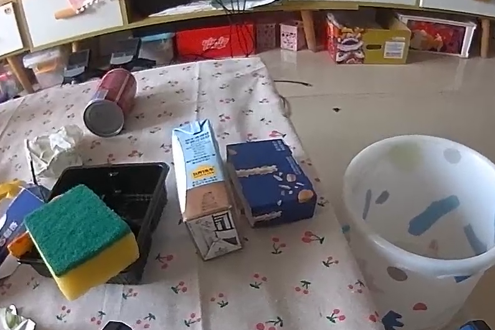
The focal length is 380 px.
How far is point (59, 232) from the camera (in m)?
0.223
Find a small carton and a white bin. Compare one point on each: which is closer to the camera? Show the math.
Small carton: at (202, 188), depth ~ 26.6 cm
White bin: at (431, 211), depth ~ 48.9 cm
Comparison: 26.6 < 48.9
Closer: small carton
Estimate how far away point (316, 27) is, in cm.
126.3
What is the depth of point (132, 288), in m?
0.267
